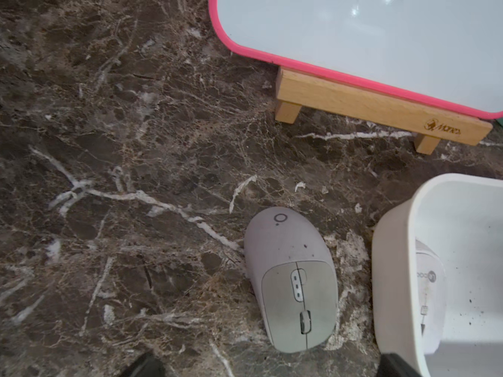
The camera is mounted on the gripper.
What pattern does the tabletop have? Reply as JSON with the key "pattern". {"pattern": "dark marble with pale veins"}
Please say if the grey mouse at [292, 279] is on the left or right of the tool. Right.
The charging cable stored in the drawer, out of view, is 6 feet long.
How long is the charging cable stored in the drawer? 6 feet
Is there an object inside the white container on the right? Yes, there is.
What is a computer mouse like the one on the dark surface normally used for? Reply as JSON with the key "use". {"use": "moving a pointer and clicking on a computer"}
